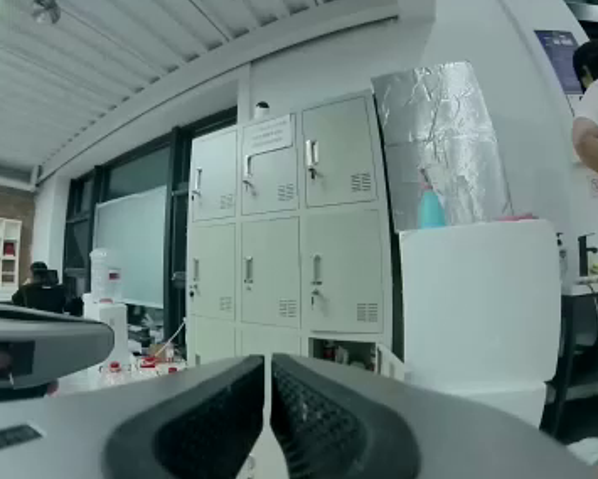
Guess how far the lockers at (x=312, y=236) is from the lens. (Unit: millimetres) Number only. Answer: 928
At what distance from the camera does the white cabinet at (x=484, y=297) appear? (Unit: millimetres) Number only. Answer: 666
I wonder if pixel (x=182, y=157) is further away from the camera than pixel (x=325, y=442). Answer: yes
